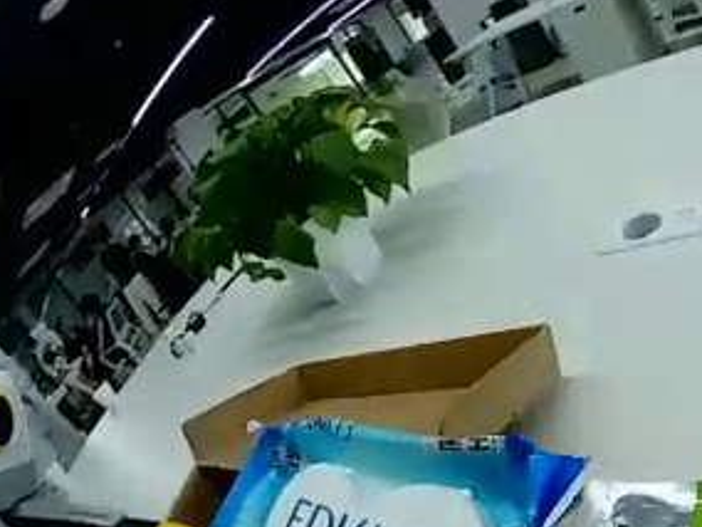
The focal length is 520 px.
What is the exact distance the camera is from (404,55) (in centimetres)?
581.8

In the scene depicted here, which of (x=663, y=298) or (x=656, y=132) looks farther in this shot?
(x=656, y=132)

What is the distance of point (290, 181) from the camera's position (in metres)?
0.682

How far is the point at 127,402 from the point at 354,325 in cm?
104.5

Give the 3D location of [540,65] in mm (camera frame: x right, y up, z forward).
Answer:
(1656, 1926, 4480)

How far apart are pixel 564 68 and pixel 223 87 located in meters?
4.266

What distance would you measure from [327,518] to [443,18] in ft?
19.272

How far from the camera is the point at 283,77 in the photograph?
20.555 ft

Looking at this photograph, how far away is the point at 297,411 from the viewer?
518mm

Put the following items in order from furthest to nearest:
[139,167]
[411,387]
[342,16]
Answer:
[139,167], [342,16], [411,387]

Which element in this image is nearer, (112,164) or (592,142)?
(592,142)

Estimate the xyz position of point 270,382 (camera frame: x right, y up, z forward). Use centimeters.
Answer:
(-8.6, -11.7, 52.4)

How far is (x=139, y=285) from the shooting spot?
18.139 ft

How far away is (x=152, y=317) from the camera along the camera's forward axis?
5.331 meters

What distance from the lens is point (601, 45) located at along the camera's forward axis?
8.522ft

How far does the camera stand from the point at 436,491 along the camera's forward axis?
0.464 feet

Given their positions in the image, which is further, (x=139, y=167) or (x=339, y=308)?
(x=139, y=167)

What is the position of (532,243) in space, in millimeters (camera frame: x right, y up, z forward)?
(193, 23, 536)

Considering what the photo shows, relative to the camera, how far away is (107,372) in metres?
4.982

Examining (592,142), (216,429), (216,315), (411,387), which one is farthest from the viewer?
(216,315)

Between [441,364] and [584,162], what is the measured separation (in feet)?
1.236

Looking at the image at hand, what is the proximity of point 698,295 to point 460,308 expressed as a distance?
0.826 feet

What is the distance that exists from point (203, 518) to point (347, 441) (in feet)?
1.055
